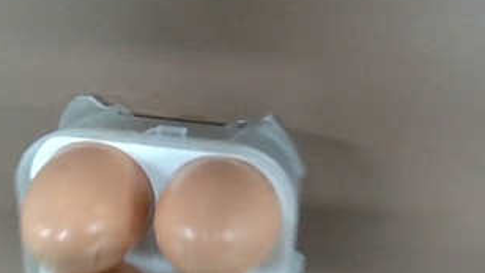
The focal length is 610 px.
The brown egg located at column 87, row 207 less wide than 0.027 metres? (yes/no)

No

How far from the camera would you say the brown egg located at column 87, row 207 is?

206 millimetres

